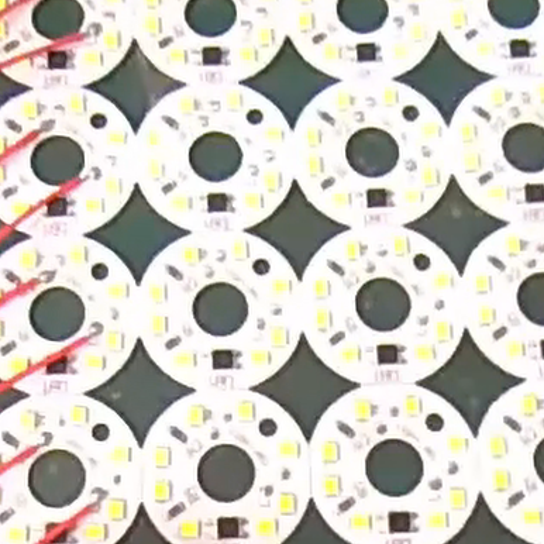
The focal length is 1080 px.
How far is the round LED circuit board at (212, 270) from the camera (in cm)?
20.3
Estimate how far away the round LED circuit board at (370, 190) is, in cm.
21.0
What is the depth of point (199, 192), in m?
0.208
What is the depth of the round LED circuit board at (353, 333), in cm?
20.3
